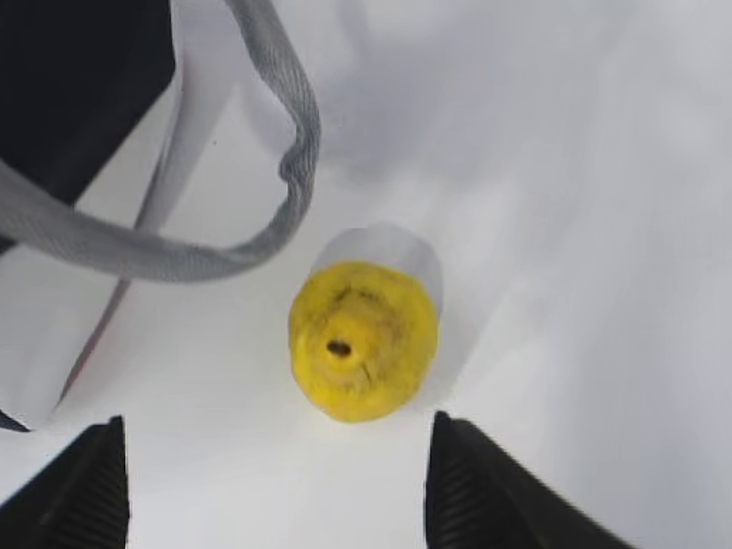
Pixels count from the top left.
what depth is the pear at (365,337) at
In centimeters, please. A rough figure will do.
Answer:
29cm
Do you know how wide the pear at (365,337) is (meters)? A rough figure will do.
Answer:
0.07m
